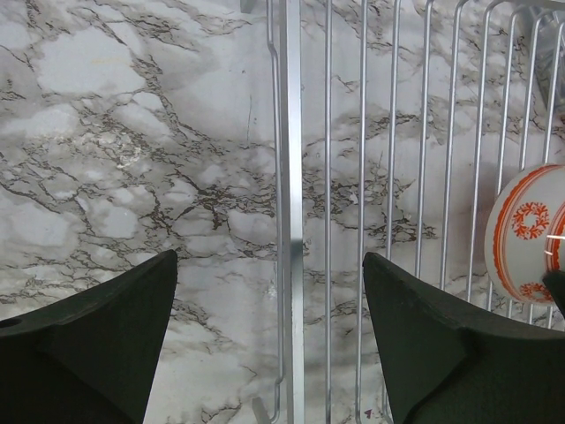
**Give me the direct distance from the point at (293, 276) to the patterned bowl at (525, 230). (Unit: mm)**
About 177 mm apart.

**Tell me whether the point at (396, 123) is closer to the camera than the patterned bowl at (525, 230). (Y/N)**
N.

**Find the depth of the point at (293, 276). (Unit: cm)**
I'd estimate 16.5 cm.

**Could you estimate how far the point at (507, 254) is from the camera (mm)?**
Estimated at 244 mm.

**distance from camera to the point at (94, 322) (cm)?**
8.5 cm or so.

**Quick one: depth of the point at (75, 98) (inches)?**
8.3 in or so.

